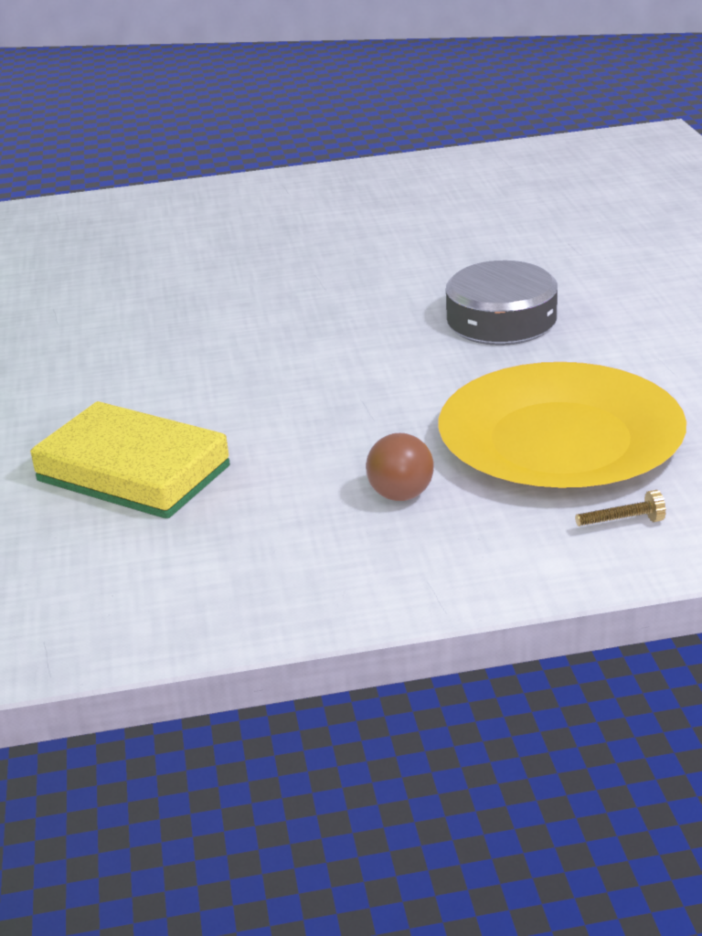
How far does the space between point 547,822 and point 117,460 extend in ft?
2.535

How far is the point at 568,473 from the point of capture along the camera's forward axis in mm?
870

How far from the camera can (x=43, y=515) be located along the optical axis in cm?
87.8

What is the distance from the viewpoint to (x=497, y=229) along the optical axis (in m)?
1.218

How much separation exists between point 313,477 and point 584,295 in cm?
32.4

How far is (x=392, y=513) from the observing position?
33.65 inches

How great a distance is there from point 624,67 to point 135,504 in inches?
122.30

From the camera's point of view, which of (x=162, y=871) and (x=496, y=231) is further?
(x=162, y=871)

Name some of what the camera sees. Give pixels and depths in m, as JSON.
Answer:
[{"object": "can", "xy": [502, 303], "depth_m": 1.015}, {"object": "plate", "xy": [562, 424], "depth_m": 0.923}]

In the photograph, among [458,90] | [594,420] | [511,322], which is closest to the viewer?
[594,420]

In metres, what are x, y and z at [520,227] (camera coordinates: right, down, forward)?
(0.151, -0.214, 1.220)

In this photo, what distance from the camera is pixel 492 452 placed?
2.937 feet

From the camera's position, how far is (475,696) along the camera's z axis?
5.324ft

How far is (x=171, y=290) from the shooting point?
1.155 metres

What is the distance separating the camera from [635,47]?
12.436ft

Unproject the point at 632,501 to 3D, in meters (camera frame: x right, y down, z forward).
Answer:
(0.174, 0.021, 0.849)

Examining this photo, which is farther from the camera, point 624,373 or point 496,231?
point 496,231

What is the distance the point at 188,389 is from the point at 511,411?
9.40 inches
